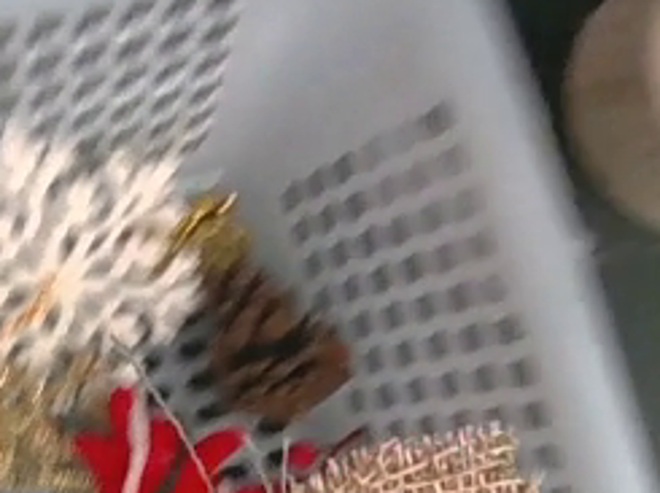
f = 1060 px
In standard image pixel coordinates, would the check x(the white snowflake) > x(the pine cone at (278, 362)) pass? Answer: No.
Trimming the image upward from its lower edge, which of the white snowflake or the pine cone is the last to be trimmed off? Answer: The white snowflake.
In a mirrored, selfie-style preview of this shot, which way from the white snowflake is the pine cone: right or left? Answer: Left.
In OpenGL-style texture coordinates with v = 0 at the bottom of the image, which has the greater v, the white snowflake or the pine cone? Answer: The white snowflake.
